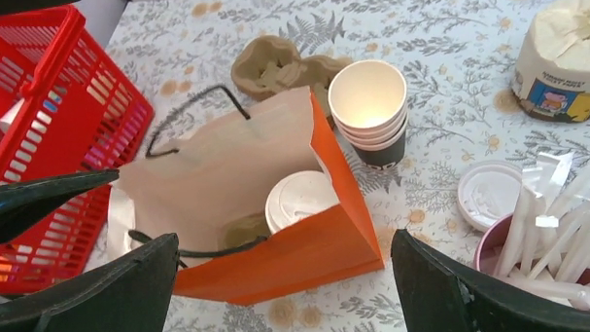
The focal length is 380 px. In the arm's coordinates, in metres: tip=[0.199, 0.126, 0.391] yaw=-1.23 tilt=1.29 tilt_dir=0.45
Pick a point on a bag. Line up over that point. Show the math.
Bag: at (206, 180)
Spot straight below the gripper: (392, 320)
Error right in the picture ≈ -0.167 m
Error up in the picture ≈ 0.137 m
Picture right, in the arm's axes = (cos(yaw), sin(yaw)) = (cos(-1.23), sin(-1.23)) = (0.334, -0.942)
Picture up, in the arm's axes = (-sin(yaw), cos(yaw)) = (0.942, 0.334)
Move = error right × picture right + error up × picture up = -0.167 × (0.334, -0.942) + 0.137 × (0.942, 0.334) = (0.073, 0.203) m
Goal = tip + move = (0.199, 0.126) + (0.073, 0.203) = (0.272, 0.329) m
Length of the move = √(0.073² + 0.203²) = 0.216 m
Lined up to begin with (within 0.02 m)? 0.216 ≥ 0.02, so no
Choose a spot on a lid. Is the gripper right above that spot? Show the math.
Lid: at (489, 187)
Spot straight below the gripper: (392, 320)
Error right in the picture ≈ 0.136 m
Error up in the picture ≈ 0.154 m
Picture right, in the arm's axes = (cos(yaw), sin(yaw)) = (cos(-1.23), sin(-1.23)) = (0.334, -0.942)
Picture up, in the arm's axes = (-sin(yaw), cos(yaw)) = (0.942, 0.334)
Move = error right × picture right + error up × picture up = 0.136 × (0.334, -0.942) + 0.154 × (0.942, 0.334) = (0.190, -0.077) m
Goal = tip + move = (0.199, 0.126) + (0.190, -0.077) = (0.389, 0.049) m
Length of the move = √(0.190² + (-0.077)²) = 0.205 m
Lined up (within 0.02 m)? 0.205 ≥ 0.02, so no
